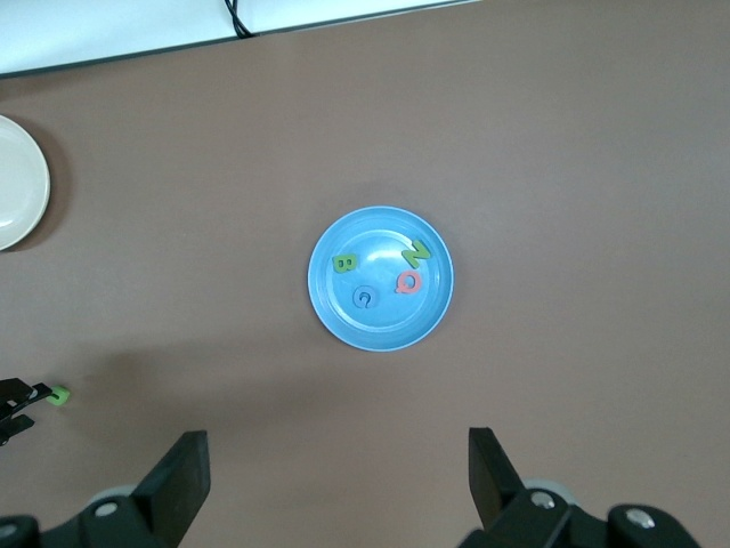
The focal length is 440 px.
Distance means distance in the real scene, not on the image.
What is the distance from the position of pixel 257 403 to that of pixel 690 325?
2.046ft

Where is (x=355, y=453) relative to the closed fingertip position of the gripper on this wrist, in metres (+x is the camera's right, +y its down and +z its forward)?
(-0.007, 0.194, 0.464)

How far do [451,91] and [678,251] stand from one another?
39.0cm

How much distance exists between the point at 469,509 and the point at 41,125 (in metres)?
0.827

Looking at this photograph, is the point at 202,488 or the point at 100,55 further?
the point at 100,55

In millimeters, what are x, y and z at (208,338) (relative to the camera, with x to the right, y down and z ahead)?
(-229, 90, 632)

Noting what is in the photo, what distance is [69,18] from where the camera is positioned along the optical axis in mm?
590

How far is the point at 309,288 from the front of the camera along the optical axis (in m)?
0.603

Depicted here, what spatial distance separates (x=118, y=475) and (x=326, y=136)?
57.5 centimetres

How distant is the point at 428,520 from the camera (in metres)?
0.625

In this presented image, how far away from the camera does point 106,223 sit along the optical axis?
63.3 cm

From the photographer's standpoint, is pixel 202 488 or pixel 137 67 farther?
pixel 137 67

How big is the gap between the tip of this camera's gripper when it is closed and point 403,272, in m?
0.465

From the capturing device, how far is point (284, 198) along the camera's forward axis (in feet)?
2.058

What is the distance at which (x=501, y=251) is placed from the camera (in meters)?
0.621

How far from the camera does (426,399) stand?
2.052ft

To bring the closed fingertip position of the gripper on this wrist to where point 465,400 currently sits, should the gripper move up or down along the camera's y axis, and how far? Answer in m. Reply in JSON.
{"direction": "down", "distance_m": 0.116}

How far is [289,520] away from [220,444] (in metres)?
0.146

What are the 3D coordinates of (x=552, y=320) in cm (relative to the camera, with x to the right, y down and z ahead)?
(26.1, 6.3, 62.1)

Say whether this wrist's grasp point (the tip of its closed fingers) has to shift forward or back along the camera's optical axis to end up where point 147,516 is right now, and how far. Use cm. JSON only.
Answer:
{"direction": "back", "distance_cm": 5.3}

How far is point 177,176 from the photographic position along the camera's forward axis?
0.630 metres

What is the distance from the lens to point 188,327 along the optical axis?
63.3cm

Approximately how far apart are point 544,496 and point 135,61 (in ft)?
2.429

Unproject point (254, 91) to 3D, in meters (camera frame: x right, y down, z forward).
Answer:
(-0.161, -0.262, 0.626)

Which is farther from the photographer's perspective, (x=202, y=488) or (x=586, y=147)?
(x=586, y=147)
